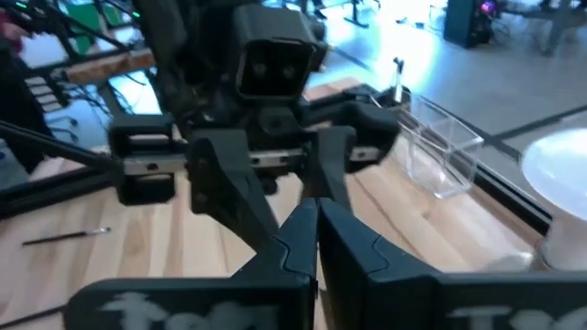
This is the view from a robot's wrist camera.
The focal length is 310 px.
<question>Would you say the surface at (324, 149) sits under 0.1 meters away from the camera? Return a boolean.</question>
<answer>False</answer>
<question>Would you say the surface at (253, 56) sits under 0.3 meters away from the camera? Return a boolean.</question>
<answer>True</answer>
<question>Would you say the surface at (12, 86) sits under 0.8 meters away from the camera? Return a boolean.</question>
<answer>False</answer>
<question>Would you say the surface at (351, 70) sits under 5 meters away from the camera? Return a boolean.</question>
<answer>True</answer>
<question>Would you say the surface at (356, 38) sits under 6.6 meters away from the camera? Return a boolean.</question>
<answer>True</answer>
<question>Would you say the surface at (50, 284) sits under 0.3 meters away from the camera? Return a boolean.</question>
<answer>False</answer>
